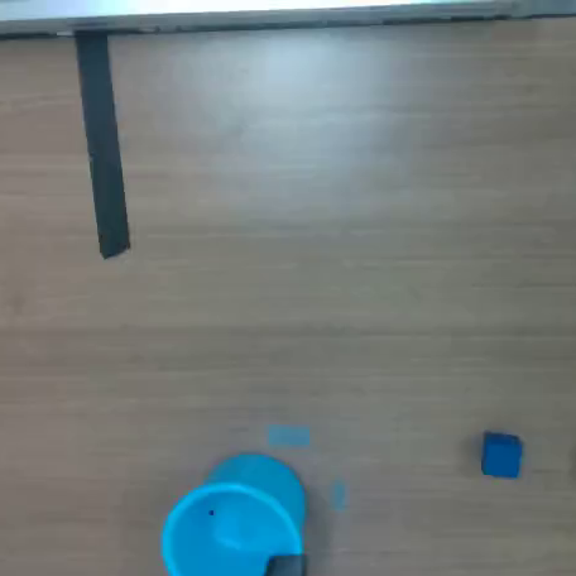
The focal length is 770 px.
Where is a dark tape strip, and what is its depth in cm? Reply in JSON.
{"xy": [90, 44], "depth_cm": 54.5}
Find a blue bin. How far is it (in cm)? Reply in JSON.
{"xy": [241, 518], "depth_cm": 61.4}
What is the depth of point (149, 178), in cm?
56.4
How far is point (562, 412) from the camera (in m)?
0.581
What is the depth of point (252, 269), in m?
0.573
